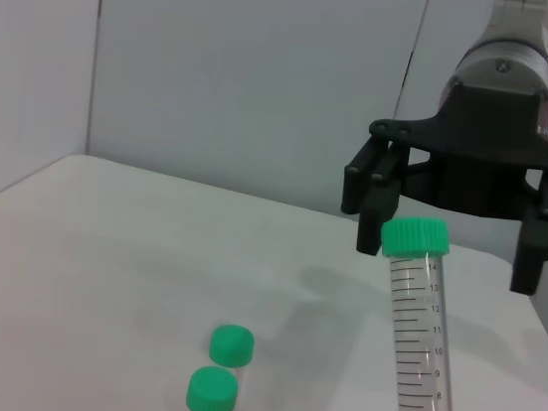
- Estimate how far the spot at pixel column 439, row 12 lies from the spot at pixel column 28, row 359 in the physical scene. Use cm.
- Approximately 56.4 cm
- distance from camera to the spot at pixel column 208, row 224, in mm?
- Approximately 677 mm
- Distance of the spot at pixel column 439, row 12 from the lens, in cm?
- Approximately 70.3 cm
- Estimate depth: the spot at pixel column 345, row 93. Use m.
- Approximately 0.752 m
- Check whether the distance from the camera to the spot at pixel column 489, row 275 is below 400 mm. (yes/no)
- No
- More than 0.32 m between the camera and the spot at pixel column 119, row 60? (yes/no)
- Yes
